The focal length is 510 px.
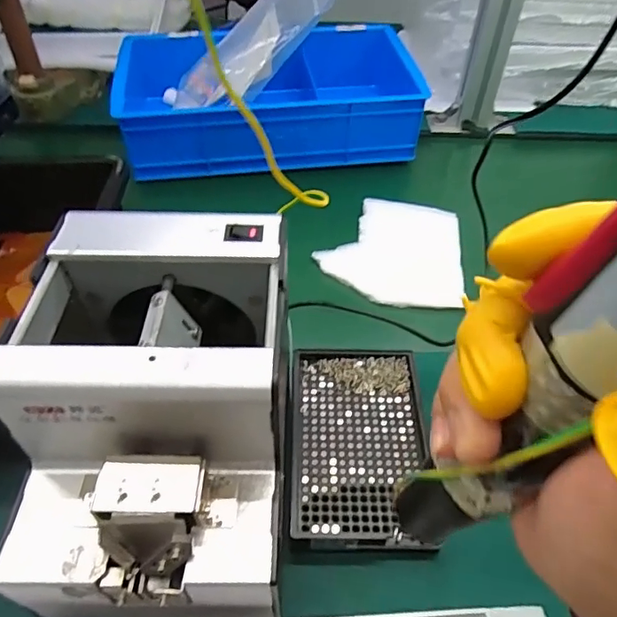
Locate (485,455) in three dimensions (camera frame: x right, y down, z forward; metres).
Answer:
(0.052, 0.043, 0.149)

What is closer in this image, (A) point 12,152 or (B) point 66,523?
(B) point 66,523

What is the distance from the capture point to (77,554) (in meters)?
0.228

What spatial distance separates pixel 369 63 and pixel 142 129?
340 mm

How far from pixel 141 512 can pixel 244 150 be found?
0.478 m

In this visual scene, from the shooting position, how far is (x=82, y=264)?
278mm

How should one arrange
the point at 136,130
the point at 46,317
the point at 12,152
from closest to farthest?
the point at 46,317, the point at 136,130, the point at 12,152

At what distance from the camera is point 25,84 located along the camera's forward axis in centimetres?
62.4

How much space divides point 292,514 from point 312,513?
1.4 centimetres

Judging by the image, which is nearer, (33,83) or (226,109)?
(226,109)

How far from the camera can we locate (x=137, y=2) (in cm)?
90.4

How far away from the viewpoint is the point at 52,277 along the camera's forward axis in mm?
263

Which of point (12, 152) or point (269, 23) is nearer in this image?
point (269, 23)

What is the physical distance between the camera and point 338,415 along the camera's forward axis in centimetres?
35.4

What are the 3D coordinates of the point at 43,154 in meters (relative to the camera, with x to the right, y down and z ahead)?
(-0.351, -0.204, 0.672)

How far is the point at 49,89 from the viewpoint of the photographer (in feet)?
2.110

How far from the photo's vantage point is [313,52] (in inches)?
26.82

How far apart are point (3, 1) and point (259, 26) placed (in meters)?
0.296

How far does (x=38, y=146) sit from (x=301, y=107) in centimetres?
36.0

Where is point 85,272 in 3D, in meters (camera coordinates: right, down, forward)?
(-0.123, -0.020, 0.280)

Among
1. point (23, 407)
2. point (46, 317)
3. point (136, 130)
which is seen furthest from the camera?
point (136, 130)

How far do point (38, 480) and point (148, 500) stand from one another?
6.6 cm

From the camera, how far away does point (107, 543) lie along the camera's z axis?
22.2 cm
